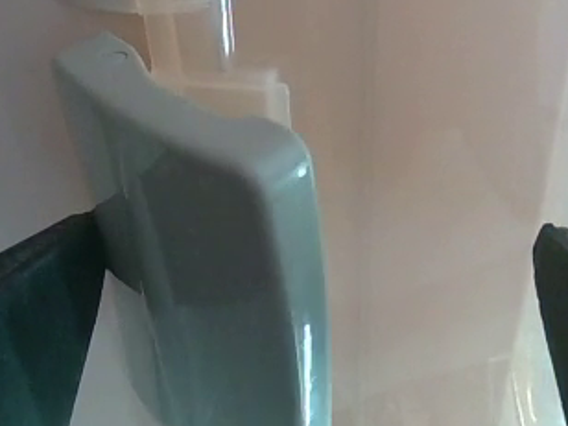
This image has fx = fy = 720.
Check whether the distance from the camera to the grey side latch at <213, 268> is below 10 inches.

Yes

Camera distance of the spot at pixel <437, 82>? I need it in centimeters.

The depth is 14.3 centimeters.

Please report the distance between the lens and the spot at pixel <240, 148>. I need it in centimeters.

8.9 centimeters from the camera.

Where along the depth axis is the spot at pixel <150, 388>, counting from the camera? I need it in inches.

About 5.4 inches from the camera.

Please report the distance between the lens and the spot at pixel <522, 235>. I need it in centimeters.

About 16.9 centimeters from the camera.

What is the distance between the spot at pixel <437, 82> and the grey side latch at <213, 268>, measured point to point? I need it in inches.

Straight line: 2.6 inches.

